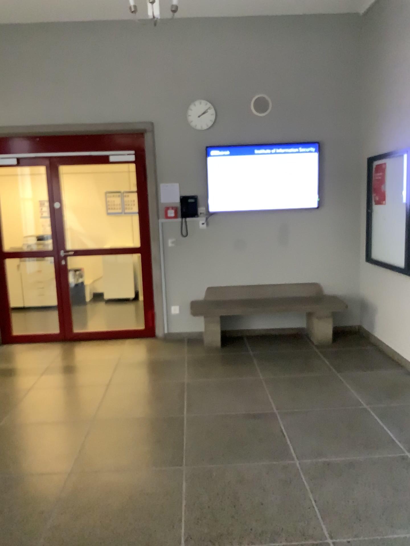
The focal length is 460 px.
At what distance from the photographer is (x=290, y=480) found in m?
2.62

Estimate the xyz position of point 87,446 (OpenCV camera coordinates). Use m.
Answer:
(-0.78, 1.20, 3.06)

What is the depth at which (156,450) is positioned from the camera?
117 inches

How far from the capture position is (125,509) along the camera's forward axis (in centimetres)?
242

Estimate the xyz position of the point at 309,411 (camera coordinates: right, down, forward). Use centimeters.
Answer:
(79, 109, 344)

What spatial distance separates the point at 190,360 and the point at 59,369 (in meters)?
1.28

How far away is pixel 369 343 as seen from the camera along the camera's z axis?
4.74m

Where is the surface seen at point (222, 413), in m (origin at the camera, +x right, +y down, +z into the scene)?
(0.14, 1.11, 3.46)

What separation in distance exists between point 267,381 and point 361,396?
0.79m

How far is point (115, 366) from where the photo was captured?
453cm

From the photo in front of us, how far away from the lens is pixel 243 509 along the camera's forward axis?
2396mm

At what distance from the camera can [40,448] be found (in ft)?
10.0

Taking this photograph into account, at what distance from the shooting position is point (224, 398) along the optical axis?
372 cm

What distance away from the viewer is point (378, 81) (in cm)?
471

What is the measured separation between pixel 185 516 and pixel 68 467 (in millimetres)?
866

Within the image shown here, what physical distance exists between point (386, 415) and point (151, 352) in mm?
2510
